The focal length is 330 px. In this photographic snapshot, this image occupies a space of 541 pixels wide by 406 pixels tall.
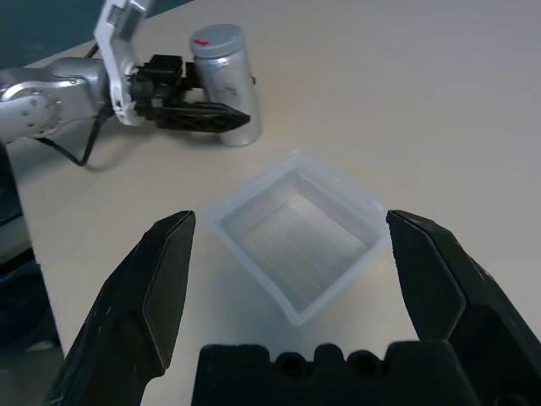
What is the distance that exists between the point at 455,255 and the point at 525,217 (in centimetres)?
23.7

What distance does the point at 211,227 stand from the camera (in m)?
0.32

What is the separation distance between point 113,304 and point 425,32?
0.57 meters

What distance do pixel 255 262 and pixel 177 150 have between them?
0.19 metres

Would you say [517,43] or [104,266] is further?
[517,43]

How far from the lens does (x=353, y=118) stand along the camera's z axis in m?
0.39

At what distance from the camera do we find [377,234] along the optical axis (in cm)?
27.5

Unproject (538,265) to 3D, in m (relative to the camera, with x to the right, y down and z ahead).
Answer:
(0.199, 0.047, 0.240)

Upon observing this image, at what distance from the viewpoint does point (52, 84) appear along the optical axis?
0.30 m

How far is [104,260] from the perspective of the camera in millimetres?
309

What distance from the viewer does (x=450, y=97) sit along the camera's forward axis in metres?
0.38

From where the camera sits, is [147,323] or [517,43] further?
[517,43]

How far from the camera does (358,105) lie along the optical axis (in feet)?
1.32

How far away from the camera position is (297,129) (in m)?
0.39

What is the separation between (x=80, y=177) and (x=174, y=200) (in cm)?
14.2

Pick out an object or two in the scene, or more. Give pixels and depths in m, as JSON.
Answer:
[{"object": "box", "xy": [296, 246], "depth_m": 0.284}]

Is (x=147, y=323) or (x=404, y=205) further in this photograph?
(x=404, y=205)

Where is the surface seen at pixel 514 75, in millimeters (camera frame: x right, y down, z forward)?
(294, -149, 391)
